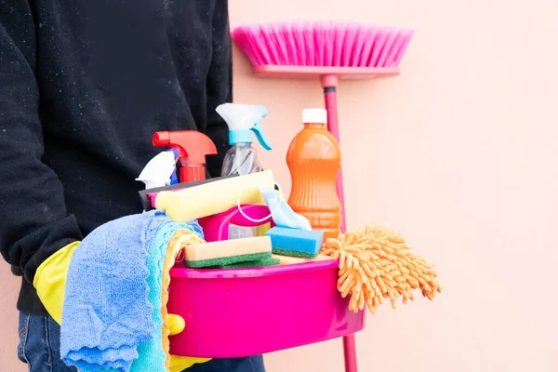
<question>From the camera, how far is the orange cleaning liquid bottle located at (315, 174)? Round it. Don't use digits.</question>
<answer>One hundred forty-one centimetres.</answer>
<question>what is distance of the yellow sponge roller to the camera
Round it. Don't use digits.</question>
<answer>One hundred twenty-nine centimetres.</answer>
<question>depth of the green sponge located at (227, 252)
Round it. Don't use digits.</question>
<answer>One hundred twenty centimetres.</answer>
